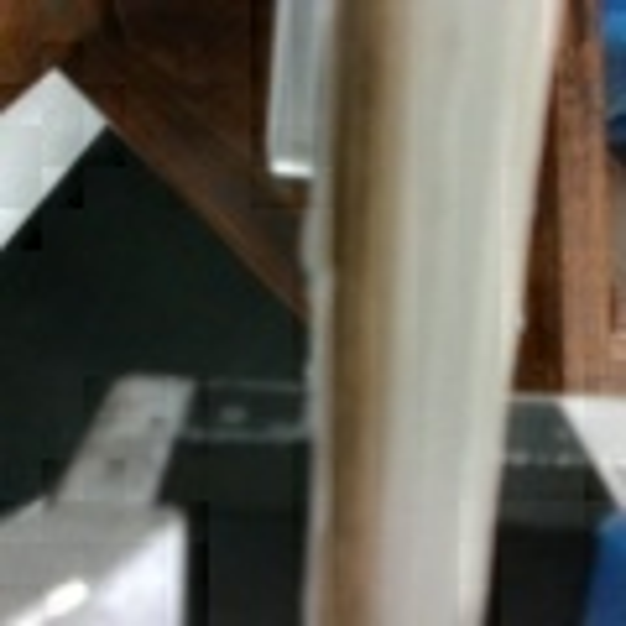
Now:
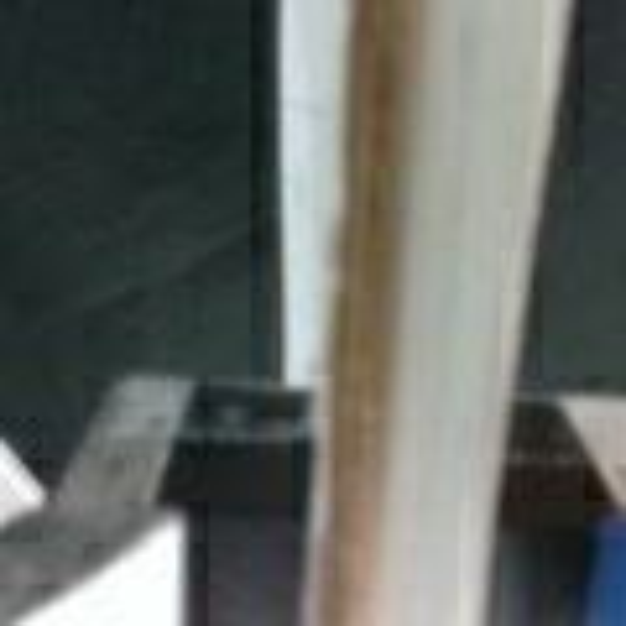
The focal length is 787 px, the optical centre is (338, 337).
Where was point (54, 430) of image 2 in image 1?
out of view
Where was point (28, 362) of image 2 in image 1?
out of view
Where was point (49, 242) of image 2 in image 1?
out of view
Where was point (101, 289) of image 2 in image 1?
out of view
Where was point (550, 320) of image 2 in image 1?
out of view
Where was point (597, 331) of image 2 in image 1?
out of view
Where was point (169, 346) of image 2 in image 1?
out of view
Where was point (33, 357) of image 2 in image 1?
out of view
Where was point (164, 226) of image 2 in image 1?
out of view
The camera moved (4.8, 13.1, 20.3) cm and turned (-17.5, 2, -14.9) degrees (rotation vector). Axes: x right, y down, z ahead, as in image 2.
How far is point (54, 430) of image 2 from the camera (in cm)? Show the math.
Same point in image 1: out of view, so can't triangulate
Depth by eye ≈ 59.1 cm
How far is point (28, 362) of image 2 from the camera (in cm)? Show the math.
Same point in image 1: out of view, so can't triangulate
Depth by eye ≈ 56.6 cm
